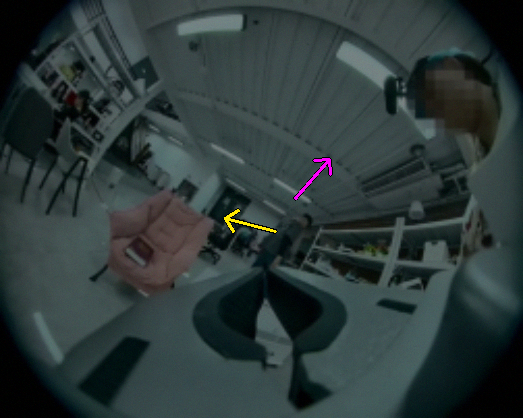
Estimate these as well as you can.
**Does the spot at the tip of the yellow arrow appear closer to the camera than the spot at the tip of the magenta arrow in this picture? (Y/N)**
N.

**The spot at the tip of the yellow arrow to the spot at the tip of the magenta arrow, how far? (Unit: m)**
4.20 metres.

